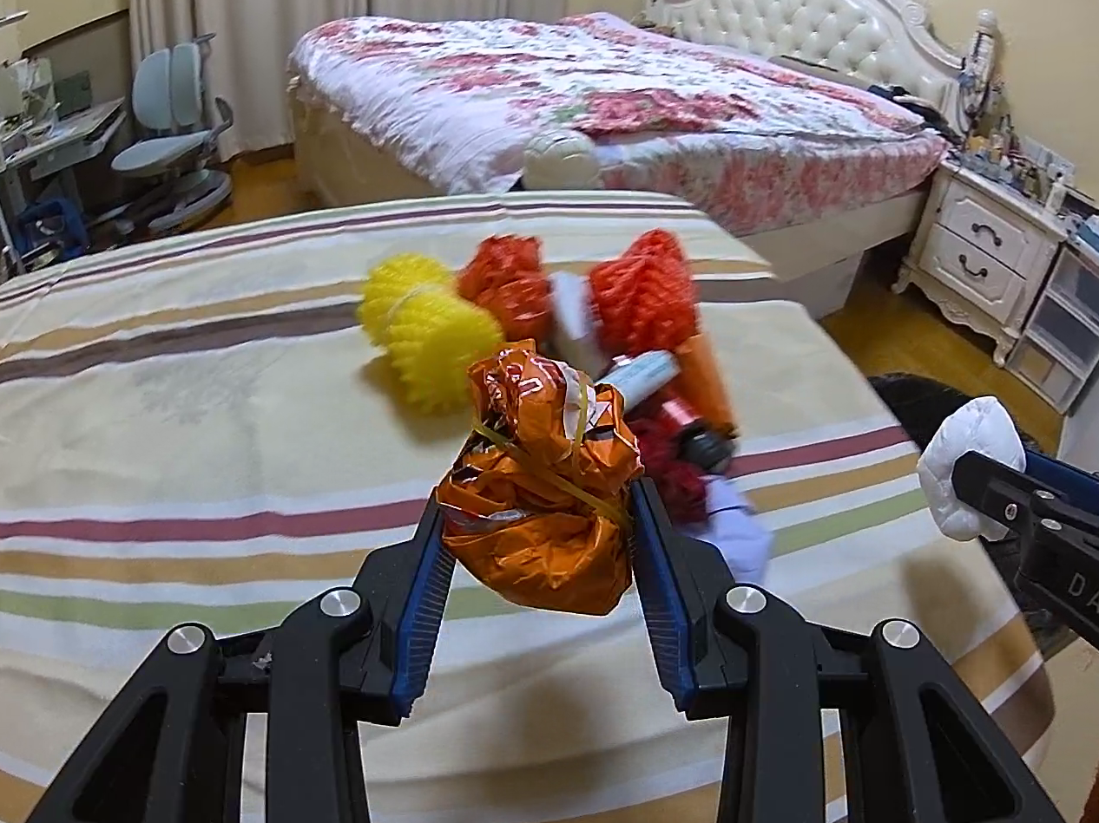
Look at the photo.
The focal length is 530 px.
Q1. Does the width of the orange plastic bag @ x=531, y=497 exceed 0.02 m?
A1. yep

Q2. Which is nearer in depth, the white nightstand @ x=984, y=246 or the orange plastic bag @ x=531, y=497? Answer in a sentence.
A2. The orange plastic bag is the nearer one.

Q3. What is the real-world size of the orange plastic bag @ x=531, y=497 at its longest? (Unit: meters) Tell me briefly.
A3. Best guess, 0.052 m.

